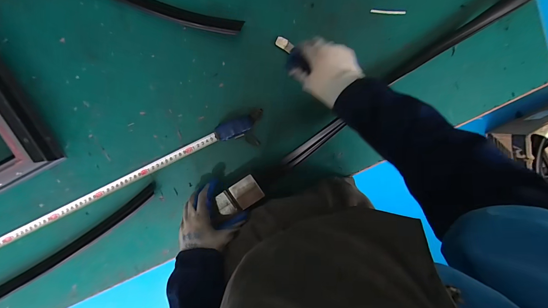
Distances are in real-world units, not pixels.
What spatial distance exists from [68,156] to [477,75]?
84.4 centimetres

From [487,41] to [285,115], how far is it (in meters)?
0.44

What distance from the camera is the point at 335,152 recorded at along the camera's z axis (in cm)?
55.6

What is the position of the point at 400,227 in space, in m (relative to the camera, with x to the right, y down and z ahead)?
(0.130, 0.076, 0.271)

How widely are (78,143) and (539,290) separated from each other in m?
0.66

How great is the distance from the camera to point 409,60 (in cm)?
52.4

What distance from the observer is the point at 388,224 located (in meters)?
0.28

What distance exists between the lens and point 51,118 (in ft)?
1.64

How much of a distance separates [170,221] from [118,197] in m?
0.11

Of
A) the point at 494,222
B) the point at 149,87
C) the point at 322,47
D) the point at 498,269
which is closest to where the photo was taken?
the point at 498,269

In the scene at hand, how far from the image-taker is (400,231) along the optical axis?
261 mm

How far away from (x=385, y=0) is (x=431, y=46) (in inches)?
4.99

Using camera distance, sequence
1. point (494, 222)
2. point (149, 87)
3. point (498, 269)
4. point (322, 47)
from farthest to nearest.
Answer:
point (149, 87) → point (322, 47) → point (494, 222) → point (498, 269)

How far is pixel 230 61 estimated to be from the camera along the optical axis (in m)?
0.52

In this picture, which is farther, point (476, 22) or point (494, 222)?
point (476, 22)

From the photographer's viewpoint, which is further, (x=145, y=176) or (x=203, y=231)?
(x=145, y=176)

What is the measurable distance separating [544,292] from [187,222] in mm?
421

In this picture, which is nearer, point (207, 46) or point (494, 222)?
point (494, 222)

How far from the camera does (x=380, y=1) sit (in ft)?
1.71

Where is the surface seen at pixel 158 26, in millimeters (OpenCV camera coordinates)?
(-216, -239, 504)

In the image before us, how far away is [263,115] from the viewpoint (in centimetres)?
53.5

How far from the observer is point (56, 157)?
490mm

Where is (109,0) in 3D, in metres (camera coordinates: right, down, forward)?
(-0.303, -0.282, 0.495)
